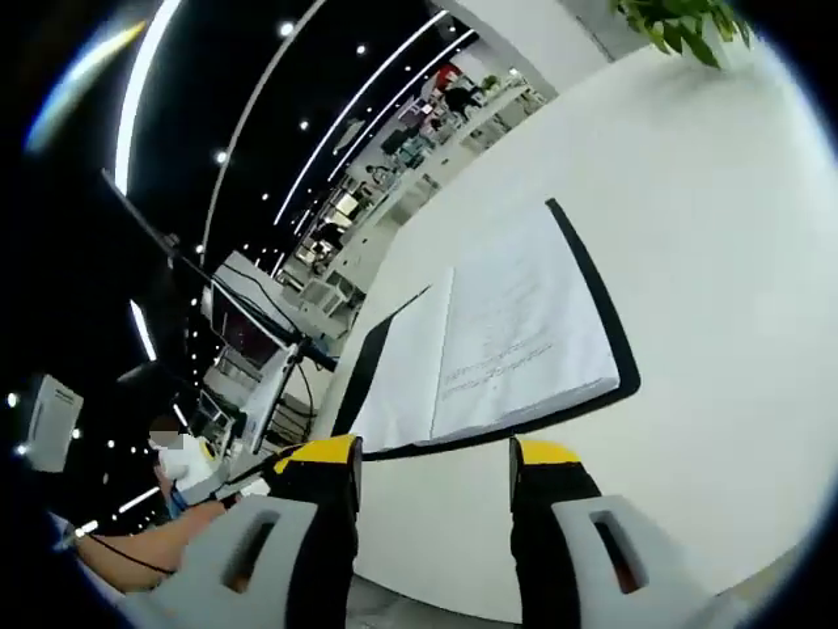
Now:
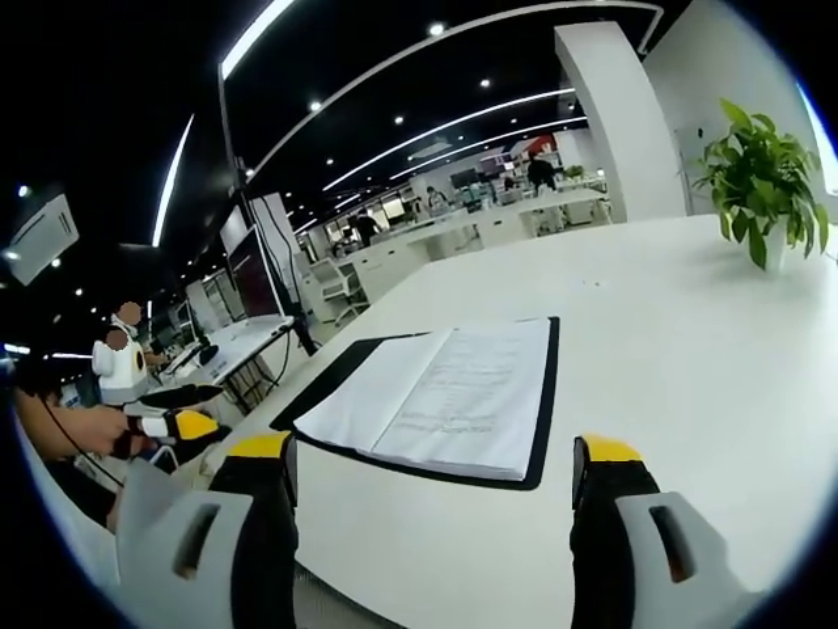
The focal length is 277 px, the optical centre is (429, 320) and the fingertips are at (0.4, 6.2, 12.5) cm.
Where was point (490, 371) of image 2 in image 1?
[515, 284]
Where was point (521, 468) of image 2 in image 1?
[611, 372]
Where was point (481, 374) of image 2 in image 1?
[507, 292]
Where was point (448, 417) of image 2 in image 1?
[496, 356]
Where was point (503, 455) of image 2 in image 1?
[583, 367]
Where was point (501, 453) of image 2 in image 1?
[579, 366]
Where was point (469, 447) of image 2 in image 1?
[538, 378]
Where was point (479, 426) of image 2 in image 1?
[536, 348]
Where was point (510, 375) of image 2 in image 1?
[537, 277]
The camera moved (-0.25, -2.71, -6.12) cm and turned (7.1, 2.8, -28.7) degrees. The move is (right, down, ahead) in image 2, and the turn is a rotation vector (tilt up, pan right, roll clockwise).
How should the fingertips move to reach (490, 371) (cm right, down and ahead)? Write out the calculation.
Match in image 1: (515, 284)
Lens distortion: too large to triangulate
Depth by eye ≈ 37.1 cm
Right of the camera ≈ 8.4 cm
Down from the camera ≈ 7.0 cm
From the fingertips = (right, down, depth) - fingertips = (8.4, 7.0, 37.1) - (0.4, 6.2, 12.5) = (8.0, 0.8, 24.6) cm
If I closed now, would that point be between the fingertips? no
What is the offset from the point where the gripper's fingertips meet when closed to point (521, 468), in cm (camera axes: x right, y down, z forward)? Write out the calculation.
Match in image 1: (611, 372)
Lens distortion: too large to triangulate
Depth by eye ≈ 21.4 cm
Right of the camera ≈ 8.3 cm
Down from the camera ≈ 13.3 cm
From the fingertips = (right, down, depth) - fingertips = (8.3, 13.3, 21.4) - (0.4, 6.2, 12.5) = (7.9, 7.1, 8.9) cm
If I closed now, would that point be between the fingertips? no
